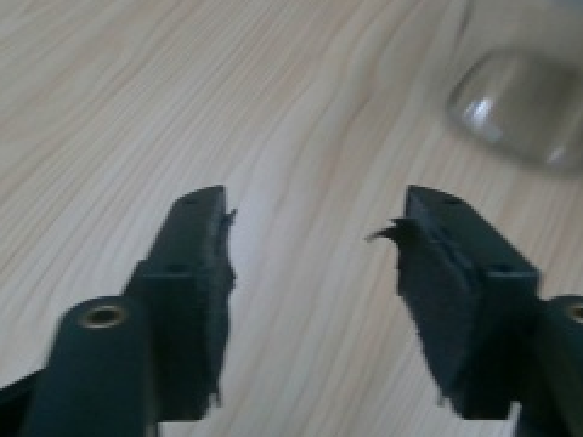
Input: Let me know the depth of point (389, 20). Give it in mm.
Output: 277 mm
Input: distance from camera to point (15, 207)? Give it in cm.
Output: 21 cm
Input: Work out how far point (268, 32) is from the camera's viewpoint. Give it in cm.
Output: 27 cm
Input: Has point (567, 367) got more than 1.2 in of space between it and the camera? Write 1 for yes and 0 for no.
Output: 1
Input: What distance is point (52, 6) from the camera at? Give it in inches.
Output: 11 in
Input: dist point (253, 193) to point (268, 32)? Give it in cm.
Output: 10 cm
